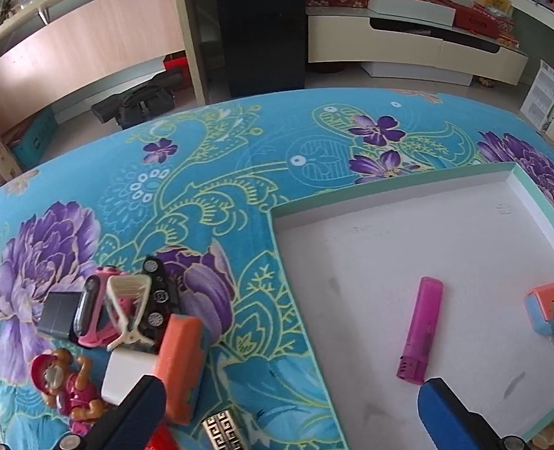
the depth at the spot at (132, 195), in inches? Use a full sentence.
The camera is separated from the spot at (132, 195) by 11.5 inches.
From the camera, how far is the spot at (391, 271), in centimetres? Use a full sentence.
The range from the camera to the spot at (391, 271) is 22.2 centimetres.
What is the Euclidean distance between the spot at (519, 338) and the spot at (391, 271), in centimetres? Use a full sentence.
distance from the spot at (519, 338) to the spot at (391, 271) is roughly 12.8 centimetres
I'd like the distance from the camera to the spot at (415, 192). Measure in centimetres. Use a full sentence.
The z-distance from the camera to the spot at (415, 192) is 26.2 centimetres.
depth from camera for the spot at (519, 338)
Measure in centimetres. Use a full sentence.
The spot at (519, 338) appears at a camera distance of 17.6 centimetres.
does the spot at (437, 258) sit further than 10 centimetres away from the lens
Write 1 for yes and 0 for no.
1
